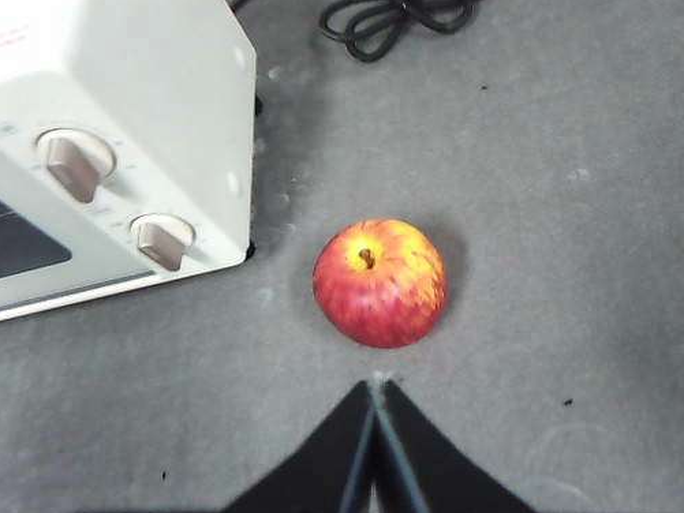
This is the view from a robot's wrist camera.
Given point (186, 126) and point (63, 56), return the one farther from the camera. Reply in plain English. Farther: point (186, 126)
How far does the apple at (380, 283) lie from the point of view of this shot (cm)? Reply in plain English. Roughly 33.4 centimetres from the viewpoint.
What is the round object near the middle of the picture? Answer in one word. Apple
How far into the scene is the table at (640, 224), counting from the camera (cm)? Reply in plain English. Estimated at 36.8 centimetres.
Can you estimate how far point (63, 56) is from point (600, 85) (cm)? Reply in plain English. Just about 34.1 centimetres.
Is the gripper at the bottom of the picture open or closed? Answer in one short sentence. The gripper looks closed, with its fingertips together.
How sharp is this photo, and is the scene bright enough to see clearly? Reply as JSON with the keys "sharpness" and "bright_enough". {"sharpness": "slightly soft", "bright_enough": true}
